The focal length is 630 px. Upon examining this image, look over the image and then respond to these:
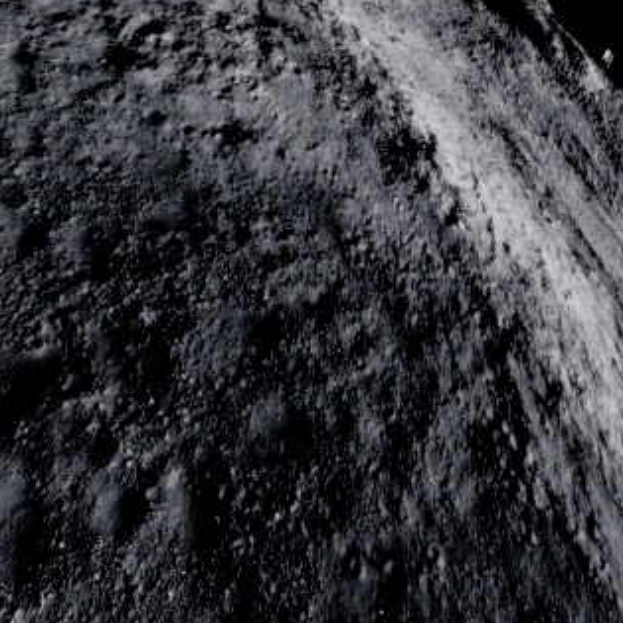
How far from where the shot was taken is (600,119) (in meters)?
74.0

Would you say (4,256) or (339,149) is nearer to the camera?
(4,256)

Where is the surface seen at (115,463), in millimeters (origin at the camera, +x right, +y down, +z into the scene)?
(-2430, 1791, 8641)

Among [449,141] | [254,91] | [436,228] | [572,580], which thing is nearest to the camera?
[572,580]

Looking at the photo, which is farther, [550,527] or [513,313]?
[513,313]

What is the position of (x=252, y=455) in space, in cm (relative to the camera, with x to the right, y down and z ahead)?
(-84, 199, 994)

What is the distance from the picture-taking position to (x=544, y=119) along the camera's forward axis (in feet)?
191

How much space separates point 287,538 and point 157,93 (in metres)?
9.32

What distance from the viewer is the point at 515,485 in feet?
44.1

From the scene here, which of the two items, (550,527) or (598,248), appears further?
(598,248)

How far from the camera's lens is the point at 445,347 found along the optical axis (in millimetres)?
15040

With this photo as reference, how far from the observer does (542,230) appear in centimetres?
3123

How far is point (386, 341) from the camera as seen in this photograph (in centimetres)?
1363

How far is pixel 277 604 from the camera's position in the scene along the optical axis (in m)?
8.94

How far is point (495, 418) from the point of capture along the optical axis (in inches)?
573

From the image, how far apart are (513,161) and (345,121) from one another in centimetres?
2345

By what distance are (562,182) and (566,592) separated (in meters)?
40.9

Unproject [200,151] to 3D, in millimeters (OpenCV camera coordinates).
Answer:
(-2380, -3514, 13371)

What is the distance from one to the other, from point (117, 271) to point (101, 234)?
0.75m

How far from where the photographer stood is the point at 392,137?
71.5ft

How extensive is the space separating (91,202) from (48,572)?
18.4 ft

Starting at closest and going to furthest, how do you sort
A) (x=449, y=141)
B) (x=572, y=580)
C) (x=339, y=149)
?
(x=572, y=580), (x=339, y=149), (x=449, y=141)

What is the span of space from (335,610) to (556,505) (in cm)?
664
